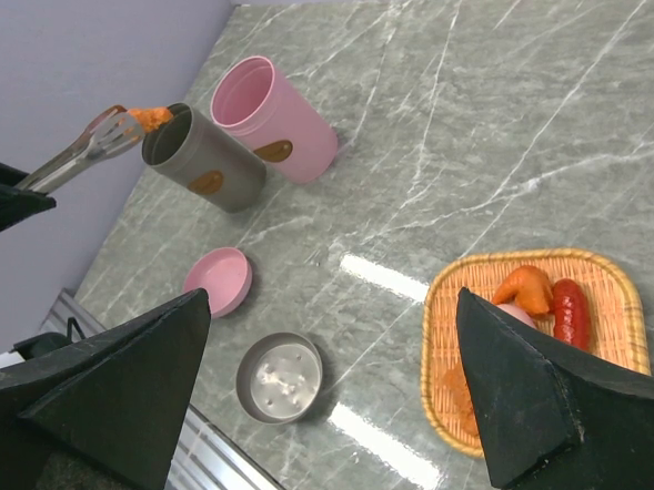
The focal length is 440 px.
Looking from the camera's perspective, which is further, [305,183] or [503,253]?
[305,183]

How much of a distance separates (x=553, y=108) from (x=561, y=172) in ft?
0.283

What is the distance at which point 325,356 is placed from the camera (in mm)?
540

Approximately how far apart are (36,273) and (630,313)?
959 millimetres

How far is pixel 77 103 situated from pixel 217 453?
0.668m

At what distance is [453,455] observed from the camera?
426 mm

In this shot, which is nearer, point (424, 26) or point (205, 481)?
point (205, 481)

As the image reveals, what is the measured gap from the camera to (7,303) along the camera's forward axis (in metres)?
0.838

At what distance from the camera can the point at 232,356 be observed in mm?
616

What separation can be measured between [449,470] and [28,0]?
3.024 ft

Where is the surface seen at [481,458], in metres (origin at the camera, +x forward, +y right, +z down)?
(0.412, 0.149, 0.206)

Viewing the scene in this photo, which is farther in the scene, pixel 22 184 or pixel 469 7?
pixel 469 7

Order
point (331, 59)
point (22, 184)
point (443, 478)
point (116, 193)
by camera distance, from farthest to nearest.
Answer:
point (116, 193) → point (331, 59) → point (22, 184) → point (443, 478)

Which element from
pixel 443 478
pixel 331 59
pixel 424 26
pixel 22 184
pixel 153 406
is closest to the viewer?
pixel 153 406

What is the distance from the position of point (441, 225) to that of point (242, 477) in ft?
1.294

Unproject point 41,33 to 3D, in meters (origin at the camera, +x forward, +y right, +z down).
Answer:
(0.752, -0.482, -0.357)

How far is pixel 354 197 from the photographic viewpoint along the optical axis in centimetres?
60.3

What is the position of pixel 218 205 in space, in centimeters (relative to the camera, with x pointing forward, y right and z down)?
(69.3, -17.0, -6.2)

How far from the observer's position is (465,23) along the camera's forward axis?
1.998 feet

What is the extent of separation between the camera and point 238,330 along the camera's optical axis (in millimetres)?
627

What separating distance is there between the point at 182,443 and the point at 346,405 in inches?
10.30

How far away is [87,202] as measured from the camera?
87.7cm

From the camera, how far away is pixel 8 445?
64 millimetres
